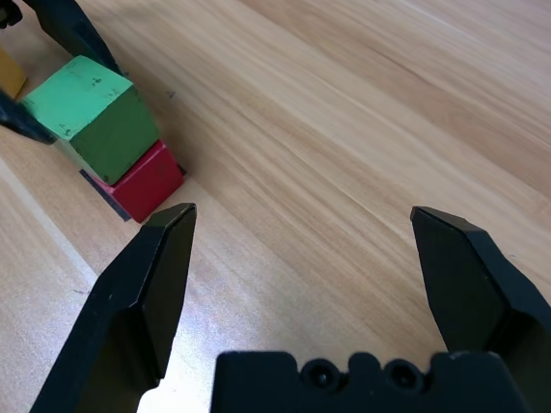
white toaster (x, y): not found
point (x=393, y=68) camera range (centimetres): 26.9
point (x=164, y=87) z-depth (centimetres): 27.2
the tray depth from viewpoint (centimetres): tray not found
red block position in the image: (x=147, y=181)
